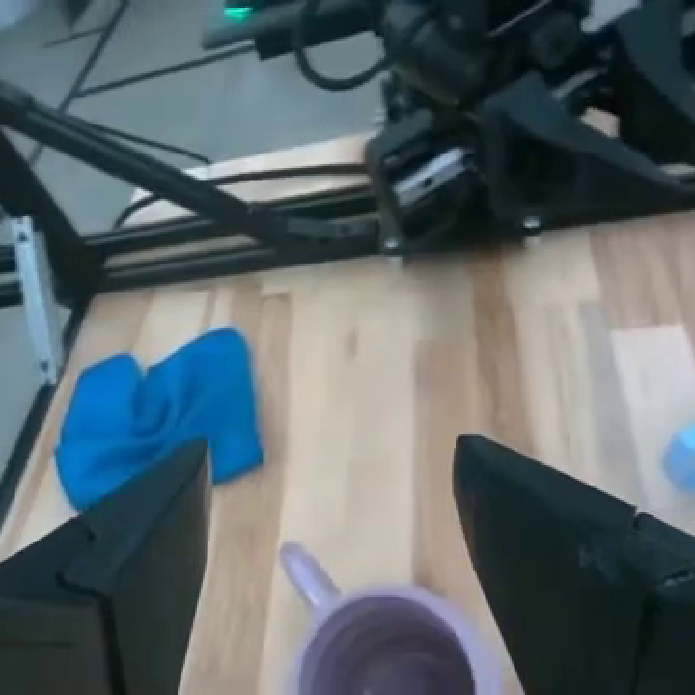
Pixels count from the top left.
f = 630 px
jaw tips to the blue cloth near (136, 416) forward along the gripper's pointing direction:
33.3 centimeters
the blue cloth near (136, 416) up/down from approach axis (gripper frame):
down: 16.0 centimeters
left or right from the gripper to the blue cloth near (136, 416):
left
